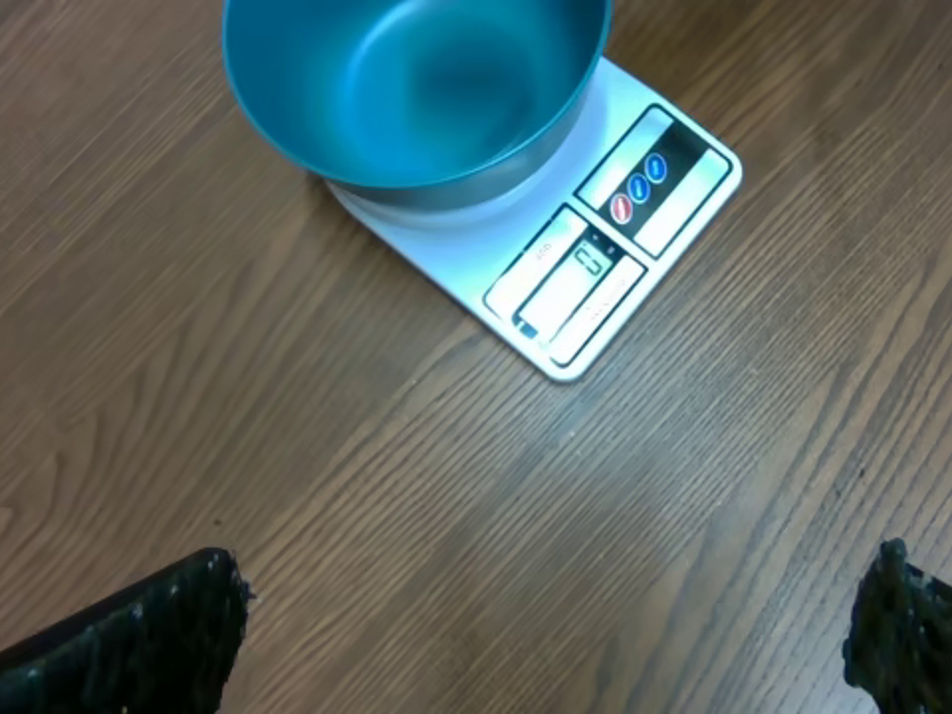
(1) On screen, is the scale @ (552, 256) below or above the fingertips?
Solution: above
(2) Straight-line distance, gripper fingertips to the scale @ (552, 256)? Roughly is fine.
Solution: 25 centimeters
